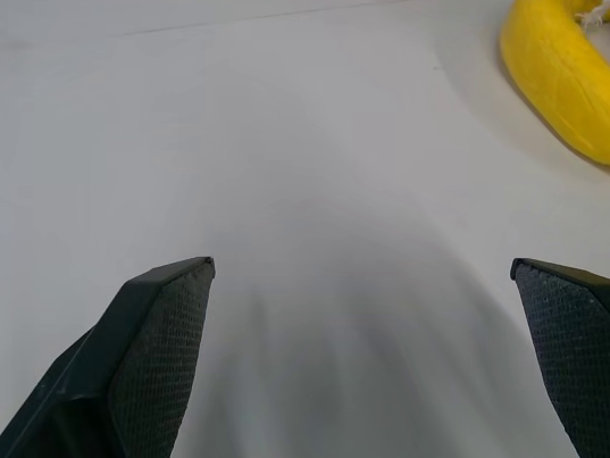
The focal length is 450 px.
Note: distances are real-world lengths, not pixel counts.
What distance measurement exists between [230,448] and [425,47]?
23.4 centimetres

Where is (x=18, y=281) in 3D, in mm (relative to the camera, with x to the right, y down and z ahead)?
(-100, 18, 159)

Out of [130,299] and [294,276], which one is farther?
[294,276]

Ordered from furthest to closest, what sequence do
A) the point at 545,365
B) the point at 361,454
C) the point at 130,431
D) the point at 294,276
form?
the point at 294,276 > the point at 361,454 > the point at 545,365 > the point at 130,431

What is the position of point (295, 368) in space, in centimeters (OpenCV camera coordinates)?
(-0.3, 4.2, 13.4)

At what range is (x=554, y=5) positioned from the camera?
0.217 meters

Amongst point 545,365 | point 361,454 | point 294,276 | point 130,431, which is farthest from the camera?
point 294,276

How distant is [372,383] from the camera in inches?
5.11

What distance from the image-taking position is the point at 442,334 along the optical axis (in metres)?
0.137

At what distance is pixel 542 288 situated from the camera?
88mm

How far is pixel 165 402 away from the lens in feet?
0.244

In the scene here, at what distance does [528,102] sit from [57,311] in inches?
8.76

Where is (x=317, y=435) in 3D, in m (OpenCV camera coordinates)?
(0.004, 0.057, 0.121)

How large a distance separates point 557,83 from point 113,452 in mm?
213

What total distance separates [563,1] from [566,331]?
0.716 feet

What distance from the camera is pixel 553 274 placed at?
3.31 inches

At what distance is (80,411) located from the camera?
5.8cm

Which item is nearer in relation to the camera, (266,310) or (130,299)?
(130,299)

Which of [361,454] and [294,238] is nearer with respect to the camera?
[361,454]

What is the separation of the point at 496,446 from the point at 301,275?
78mm

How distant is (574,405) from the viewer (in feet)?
0.243

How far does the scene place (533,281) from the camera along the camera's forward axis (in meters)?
0.092

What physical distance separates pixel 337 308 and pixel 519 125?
0.429 feet
